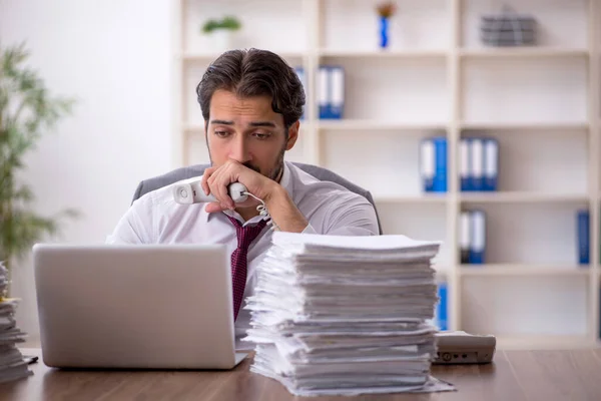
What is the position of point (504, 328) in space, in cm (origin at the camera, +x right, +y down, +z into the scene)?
(107, 67, 466)

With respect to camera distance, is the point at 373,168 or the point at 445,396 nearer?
the point at 445,396

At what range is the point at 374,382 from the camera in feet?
4.42

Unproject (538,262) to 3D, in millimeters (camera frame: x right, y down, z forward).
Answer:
(1250, 324, 4680)

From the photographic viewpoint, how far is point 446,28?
15.2ft

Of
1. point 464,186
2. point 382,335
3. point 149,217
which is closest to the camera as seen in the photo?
point 382,335

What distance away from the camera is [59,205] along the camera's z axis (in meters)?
5.07

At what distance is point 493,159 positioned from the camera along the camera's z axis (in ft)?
14.6

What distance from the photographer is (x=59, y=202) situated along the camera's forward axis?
5.07 metres

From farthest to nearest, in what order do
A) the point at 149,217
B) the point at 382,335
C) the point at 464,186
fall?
1. the point at 464,186
2. the point at 149,217
3. the point at 382,335

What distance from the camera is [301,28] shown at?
4.68m

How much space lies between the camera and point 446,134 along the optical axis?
4656mm

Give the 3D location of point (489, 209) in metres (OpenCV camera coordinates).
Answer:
(0.99, 0.04, 4.67)

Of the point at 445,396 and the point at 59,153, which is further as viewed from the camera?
the point at 59,153

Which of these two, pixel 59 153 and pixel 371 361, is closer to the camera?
pixel 371 361

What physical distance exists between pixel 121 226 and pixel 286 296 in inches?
41.4

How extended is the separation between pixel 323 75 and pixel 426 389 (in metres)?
3.27

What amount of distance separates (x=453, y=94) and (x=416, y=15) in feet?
1.59

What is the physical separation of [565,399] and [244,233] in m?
1.01

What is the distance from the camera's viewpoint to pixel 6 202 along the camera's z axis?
4.89 meters

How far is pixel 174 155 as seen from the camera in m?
4.62

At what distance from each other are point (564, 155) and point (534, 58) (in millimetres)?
530

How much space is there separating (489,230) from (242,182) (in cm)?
279
